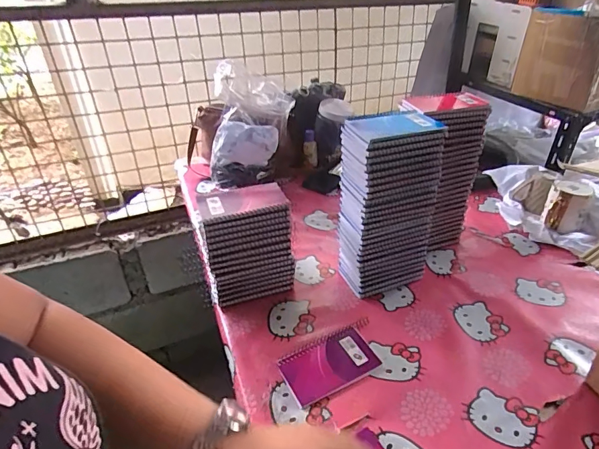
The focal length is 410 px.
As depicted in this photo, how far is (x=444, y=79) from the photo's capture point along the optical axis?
4.212ft

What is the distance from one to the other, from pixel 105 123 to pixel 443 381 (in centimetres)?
100.0

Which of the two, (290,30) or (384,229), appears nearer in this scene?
(384,229)

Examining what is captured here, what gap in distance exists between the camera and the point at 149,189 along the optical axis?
3.965 feet

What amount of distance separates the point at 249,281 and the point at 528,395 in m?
0.440

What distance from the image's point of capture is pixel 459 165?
2.363 ft

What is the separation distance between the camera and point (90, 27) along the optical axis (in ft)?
3.152

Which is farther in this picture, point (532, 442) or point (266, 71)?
point (266, 71)

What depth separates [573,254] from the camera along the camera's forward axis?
2.482 feet

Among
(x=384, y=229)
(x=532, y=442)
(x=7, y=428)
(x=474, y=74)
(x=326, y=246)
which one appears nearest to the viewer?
(x=7, y=428)

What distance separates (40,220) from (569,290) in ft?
4.060

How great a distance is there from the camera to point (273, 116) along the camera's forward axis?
0.915 m

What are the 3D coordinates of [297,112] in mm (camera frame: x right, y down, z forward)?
(-3, -294, 1088)

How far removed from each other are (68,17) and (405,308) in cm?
92.0

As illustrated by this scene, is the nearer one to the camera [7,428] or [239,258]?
[7,428]

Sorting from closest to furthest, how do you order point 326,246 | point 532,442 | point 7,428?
point 7,428
point 532,442
point 326,246

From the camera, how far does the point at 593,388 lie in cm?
51.7

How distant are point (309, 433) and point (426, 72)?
48.27 inches

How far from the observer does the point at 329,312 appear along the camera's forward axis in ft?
2.203

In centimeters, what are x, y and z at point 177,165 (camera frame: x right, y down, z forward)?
(-33.0, -16.2, 116.2)

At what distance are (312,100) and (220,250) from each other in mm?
578

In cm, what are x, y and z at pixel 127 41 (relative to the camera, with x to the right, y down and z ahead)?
(-39.3, -42.3, 99.1)

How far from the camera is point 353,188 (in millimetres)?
629
